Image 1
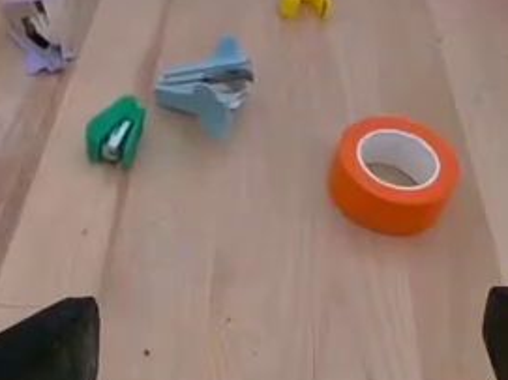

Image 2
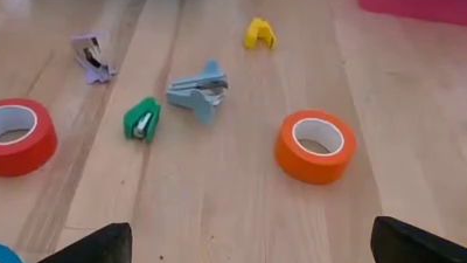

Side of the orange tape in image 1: right.
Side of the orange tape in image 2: right.
